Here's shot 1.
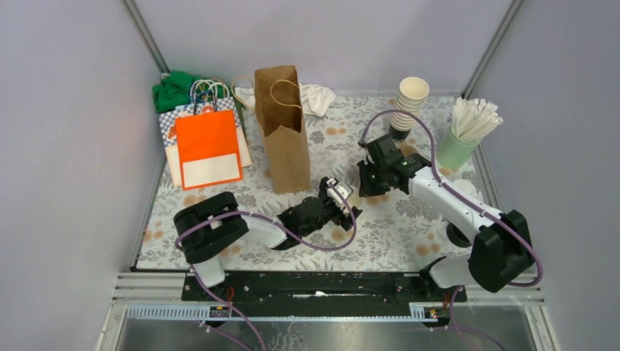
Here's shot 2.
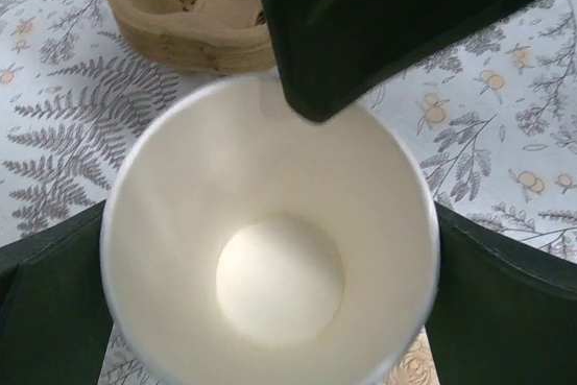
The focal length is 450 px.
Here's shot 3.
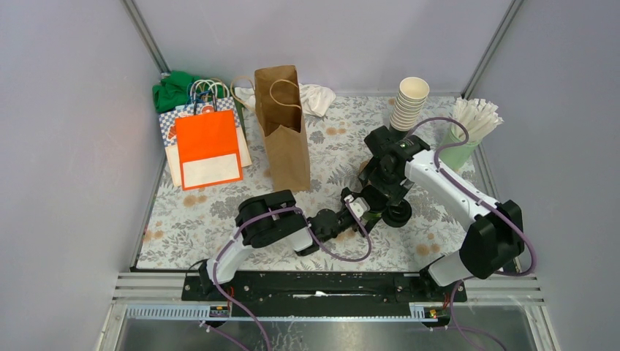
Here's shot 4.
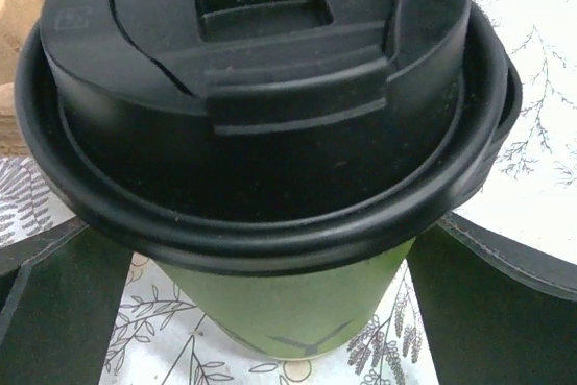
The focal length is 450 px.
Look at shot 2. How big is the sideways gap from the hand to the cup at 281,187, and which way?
That's 0.4 centimetres to the right.
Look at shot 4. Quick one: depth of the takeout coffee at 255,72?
6.1 centimetres, roughly.
